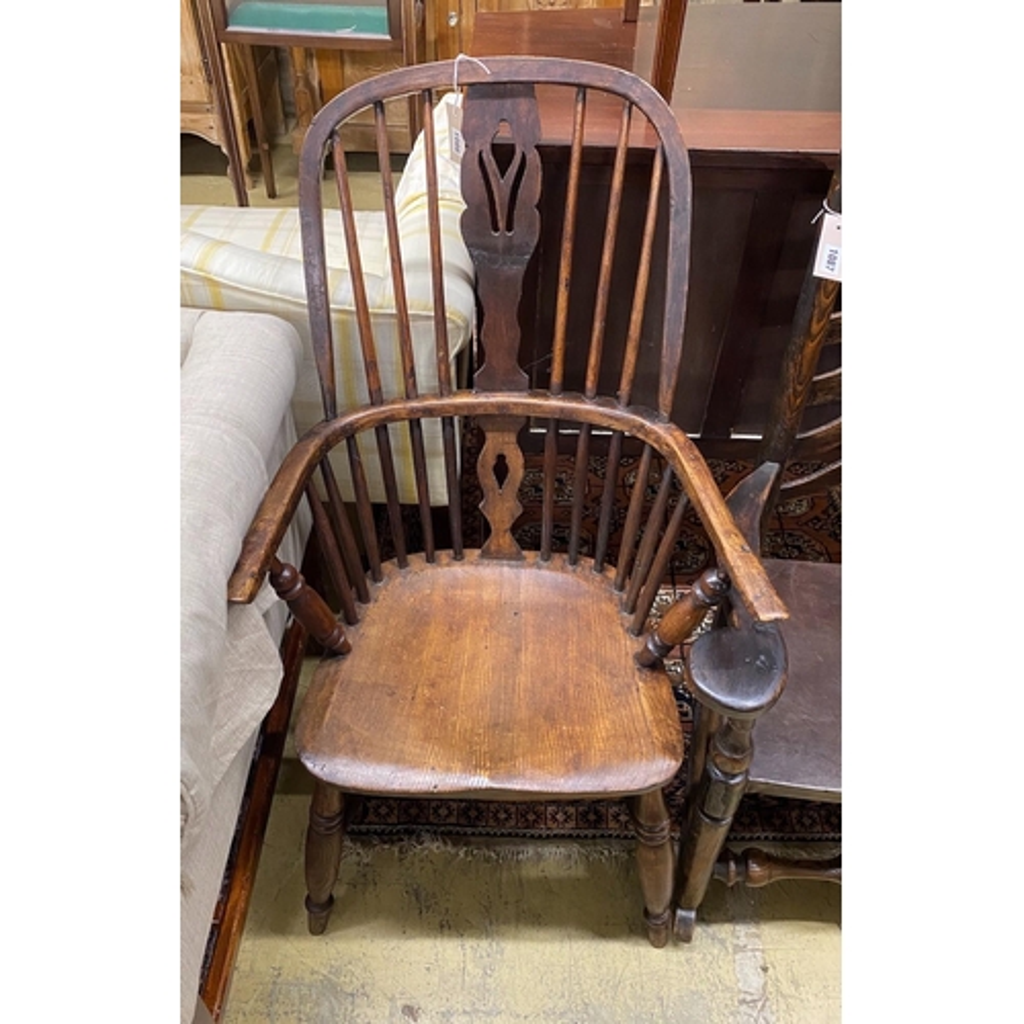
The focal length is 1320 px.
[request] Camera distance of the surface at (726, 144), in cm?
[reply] 185.8 centimeters
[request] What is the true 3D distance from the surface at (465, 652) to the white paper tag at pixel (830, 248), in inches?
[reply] 25.4 inches
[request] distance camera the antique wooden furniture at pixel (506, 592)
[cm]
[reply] 171.6 centimeters
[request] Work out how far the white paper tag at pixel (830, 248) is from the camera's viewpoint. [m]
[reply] 1.503 meters
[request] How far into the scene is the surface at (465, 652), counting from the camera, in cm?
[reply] 162.9 centimeters
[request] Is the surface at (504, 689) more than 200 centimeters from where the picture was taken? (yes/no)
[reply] No
